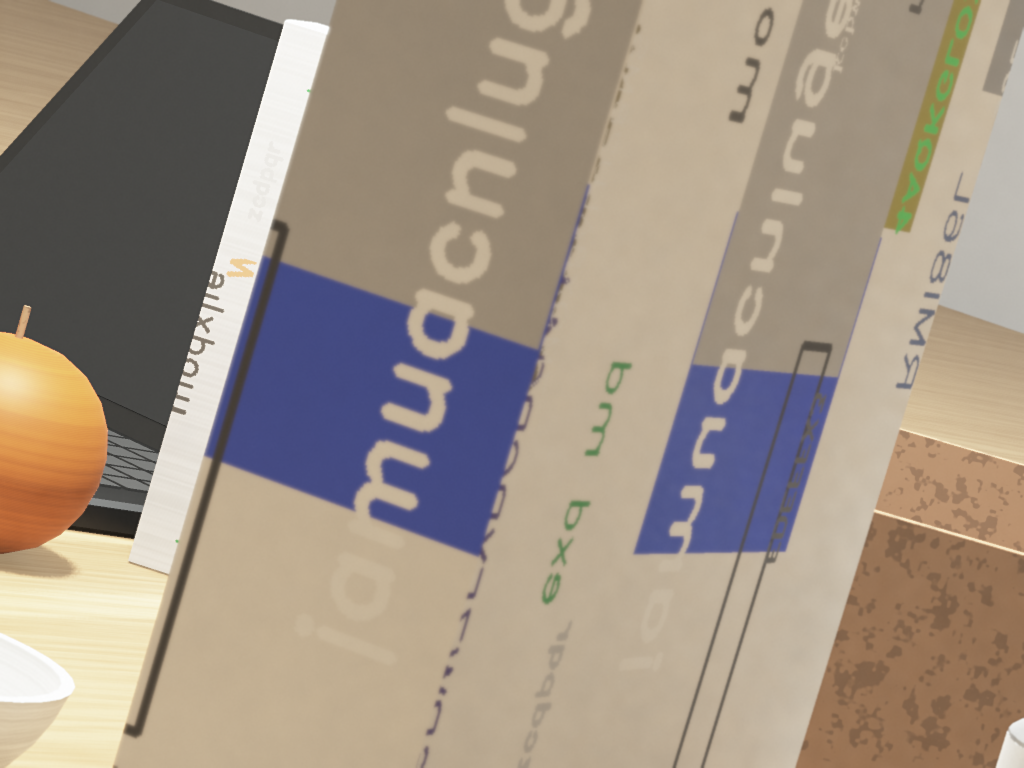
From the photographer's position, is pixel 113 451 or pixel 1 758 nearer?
pixel 1 758

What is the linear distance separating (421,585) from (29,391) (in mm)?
606

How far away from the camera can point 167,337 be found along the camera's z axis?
1.61m

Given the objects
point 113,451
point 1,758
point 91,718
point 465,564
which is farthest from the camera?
point 113,451

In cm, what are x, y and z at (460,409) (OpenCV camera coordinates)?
(-0.9, 0.4, 70.3)

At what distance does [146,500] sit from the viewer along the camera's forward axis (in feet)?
4.54

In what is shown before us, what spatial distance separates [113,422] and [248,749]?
887 mm

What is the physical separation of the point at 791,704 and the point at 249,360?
0.19m

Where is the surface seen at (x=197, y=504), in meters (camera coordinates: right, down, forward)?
(-0.054, 0.021, 0.724)

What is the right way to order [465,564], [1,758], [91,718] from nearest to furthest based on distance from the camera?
1. [465,564]
2. [1,758]
3. [91,718]

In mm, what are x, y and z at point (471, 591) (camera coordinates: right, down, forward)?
(-7, 34, 703)

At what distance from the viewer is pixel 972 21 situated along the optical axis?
2.728ft

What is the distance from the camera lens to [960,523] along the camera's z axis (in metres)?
1.32

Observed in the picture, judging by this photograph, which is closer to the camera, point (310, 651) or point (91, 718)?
point (310, 651)

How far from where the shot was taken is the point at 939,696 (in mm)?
1063

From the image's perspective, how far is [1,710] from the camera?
951 millimetres

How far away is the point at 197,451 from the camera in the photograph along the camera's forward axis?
1380 millimetres

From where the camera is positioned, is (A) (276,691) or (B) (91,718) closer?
(A) (276,691)

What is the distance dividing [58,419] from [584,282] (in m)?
0.61

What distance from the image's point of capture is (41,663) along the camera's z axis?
3.304 feet

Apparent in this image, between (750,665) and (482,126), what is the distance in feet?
0.56

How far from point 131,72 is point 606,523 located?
40.08 inches

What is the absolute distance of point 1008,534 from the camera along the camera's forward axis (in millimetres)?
1318
